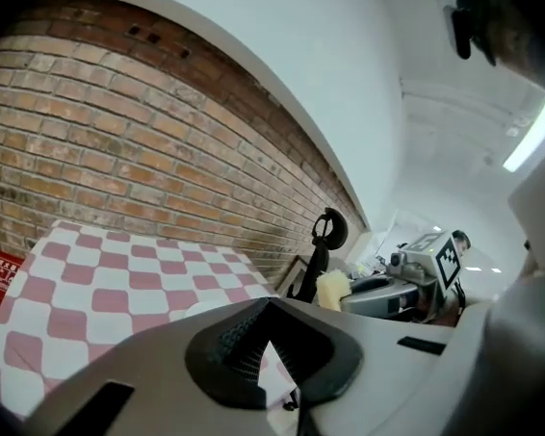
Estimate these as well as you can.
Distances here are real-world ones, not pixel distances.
Give an estimate of the distance between the spot at pixel (x=352, y=255) and the spot at pixel (x=153, y=274). Answer in a sentence. Answer: The distance from the spot at pixel (x=352, y=255) to the spot at pixel (x=153, y=274) is 2911 mm.
Find how much deeper the spot at pixel (x=273, y=159) is than the spot at pixel (x=164, y=190) in this image. Answer in a sentence. Answer: The camera's distance to the spot at pixel (x=273, y=159) is greater than its distance to the spot at pixel (x=164, y=190) by 229 mm.
What's the distance to the spot at pixel (x=352, y=255) from the camera position? Answer in a sentence. Answer: Seen from the camera, the spot at pixel (x=352, y=255) lies at a depth of 2502 mm.
Find the distance between the spot at pixel (x=387, y=170) and the spot at pixel (x=164, y=190). Answer in a sentence. Answer: A straight line from the spot at pixel (x=387, y=170) to the spot at pixel (x=164, y=190) would be 2097 mm long.
the depth at the spot at pixel (x=153, y=274)? Answer in a sentence. Answer: The z-distance from the camera to the spot at pixel (x=153, y=274) is 321 mm.
How far off is the spot at pixel (x=387, y=170) from whoever took this picture? Answer in a sentence. Answer: Looking through the camera, the spot at pixel (x=387, y=170) is about 1471 mm away.
So how far away from us is the spot at pixel (x=246, y=133) in this picture? Answer in a sentence. Answer: In camera coordinates, the spot at pixel (x=246, y=133) has a depth of 524 mm.
The spot at pixel (x=352, y=141) is how far from the camera? Answer in a sentence. Answer: The camera sees the spot at pixel (x=352, y=141) at a depth of 746 mm.
